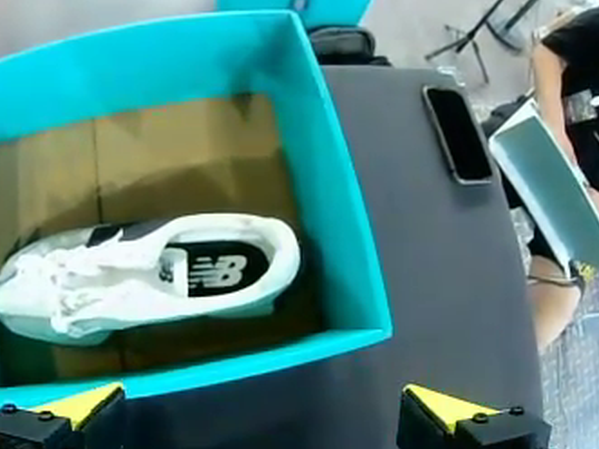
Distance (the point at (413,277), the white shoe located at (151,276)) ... 0.30 m
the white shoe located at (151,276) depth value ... 0.27 m
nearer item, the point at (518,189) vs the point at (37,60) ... The point at (37,60)
